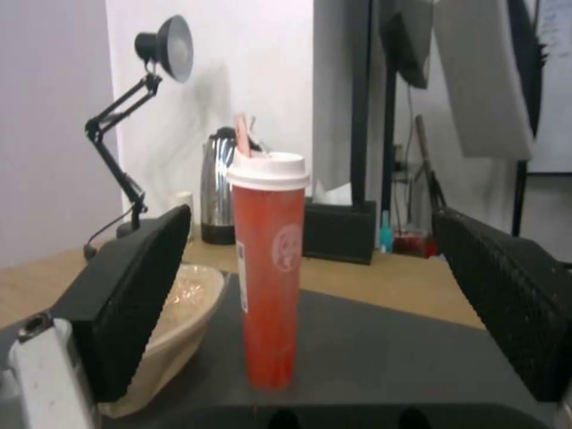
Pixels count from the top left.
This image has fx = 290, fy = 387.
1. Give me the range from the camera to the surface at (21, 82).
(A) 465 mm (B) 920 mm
B
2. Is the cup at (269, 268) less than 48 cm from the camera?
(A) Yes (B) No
A
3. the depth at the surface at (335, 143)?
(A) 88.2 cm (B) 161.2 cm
A
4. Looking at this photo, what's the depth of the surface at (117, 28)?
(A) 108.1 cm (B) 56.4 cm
A
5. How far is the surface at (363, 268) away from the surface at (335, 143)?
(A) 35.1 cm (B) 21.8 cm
A
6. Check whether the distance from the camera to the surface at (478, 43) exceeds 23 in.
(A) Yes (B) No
A
